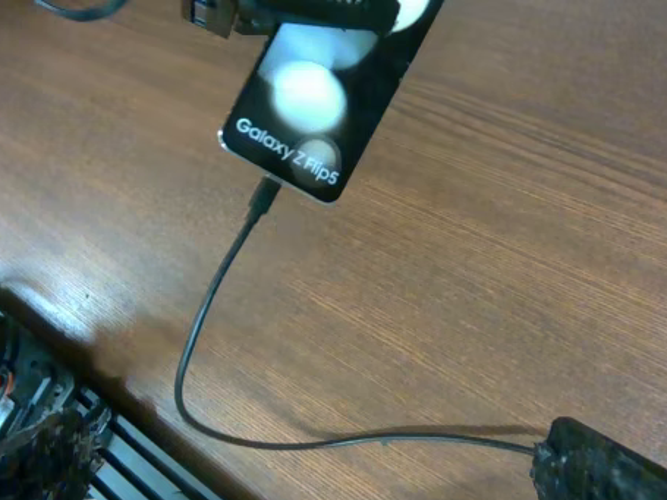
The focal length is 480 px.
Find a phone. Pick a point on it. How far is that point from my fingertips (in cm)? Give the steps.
Where the fingertips would meet: at (318, 437), depth ≈ 9.5 cm
Phone: at (321, 85), depth ≈ 24.8 cm
Ahead = object depth − fingertip depth = 24.8 − 9.5 = 15.3 cm
Right of the fingertips ≈ 0.1 cm
Down from the fingertips ≈ -12.7 cm
Straight-line distance = √(ahead² + right² + down²) = √(15.3² + 0.1² + (-12.7)²) = 19.9 cm
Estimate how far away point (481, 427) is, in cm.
31.3
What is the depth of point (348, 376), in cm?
34.9
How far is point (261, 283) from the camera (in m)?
0.394
